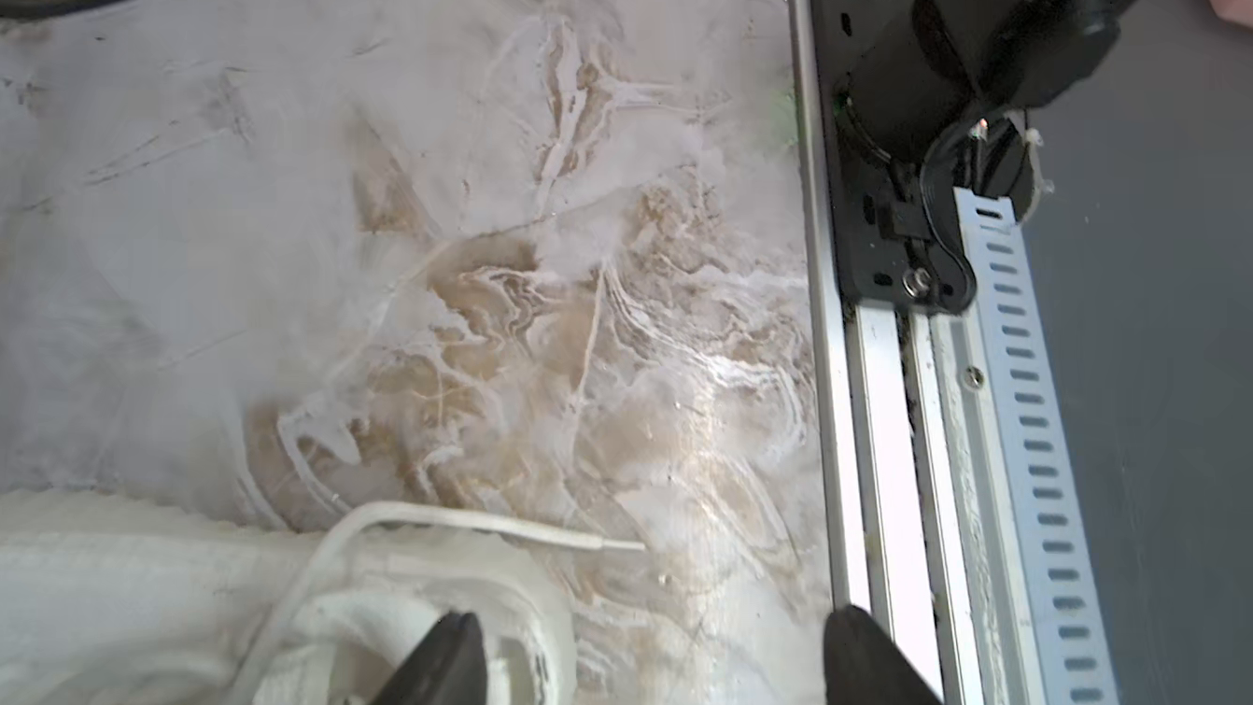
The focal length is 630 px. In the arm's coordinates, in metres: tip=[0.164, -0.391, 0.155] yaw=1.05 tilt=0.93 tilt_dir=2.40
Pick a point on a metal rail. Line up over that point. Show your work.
Metal rail: at (885, 381)
Going straight down, the gripper lands at: (566, 619)
Offset right in the image: about 0.154 m
Offset up in the image: about 0.089 m
Image right, in the arm's axes = (cos(yaw), sin(yaw)) = (cos(1.05), sin(1.05)) = (0.498, 0.867)
Image up, in the arm's axes = (-sin(yaw), cos(yaw)) = (-0.867, 0.498)
Move = offset right * image right + offset up * image up = 0.154 * (0.498, 0.867) + 0.089 * (-0.867, 0.498) = (0.000, 0.178) m
New position = tip + move = (0.164, -0.391) + (0.000, 0.178) = (0.164, -0.213) m
Distance to move = sqrt(0.000^2 + 0.178^2) = 0.178 m
Lined up to begin with (within 0.02 m)? 0.178 >= 0.02, so no
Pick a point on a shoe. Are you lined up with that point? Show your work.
Shoe: at (63, 624)
Going straight down, the gripper lands at: (566, 619)
Offset right in the image: about -0.121 m
Offset up in the image: about 0.001 m
Image right, in the arm's axes = (cos(yaw), sin(yaw)) = (cos(1.05), sin(1.05)) = (0.498, 0.867)
Image up, in the arm's axes = (-sin(yaw), cos(yaw)) = (-0.867, 0.498)
Move = offset right * image right + offset up * image up = -0.121 * (0.498, 0.867) + 0.001 * (-0.867, 0.498) = (-0.061, -0.104) m
New position = tip + move = (0.164, -0.391) + (-0.061, -0.104) = (0.103, -0.495) m
Distance to move = sqrt((-0.061)^2 + (-0.104)^2) = 0.121 m
Lined up (within 0.02 m)? 0.121 >= 0.02, so no
